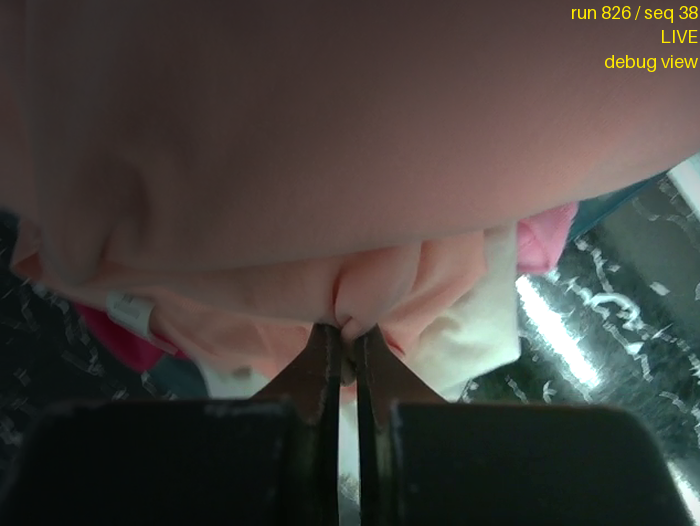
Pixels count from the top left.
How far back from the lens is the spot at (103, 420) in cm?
~3.4 centimeters

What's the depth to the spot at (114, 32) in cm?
~8.6 centimeters

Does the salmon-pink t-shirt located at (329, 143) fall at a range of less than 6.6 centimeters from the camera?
No

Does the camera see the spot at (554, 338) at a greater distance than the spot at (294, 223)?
Yes

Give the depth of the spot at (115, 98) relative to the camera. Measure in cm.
~8.8 centimeters

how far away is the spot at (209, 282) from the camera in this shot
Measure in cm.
~12.3 centimeters

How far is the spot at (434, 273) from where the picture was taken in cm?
~13.7 centimeters

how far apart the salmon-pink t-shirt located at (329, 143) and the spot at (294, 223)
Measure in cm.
~1.9 centimeters

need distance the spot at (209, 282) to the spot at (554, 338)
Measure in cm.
~23.0 centimeters

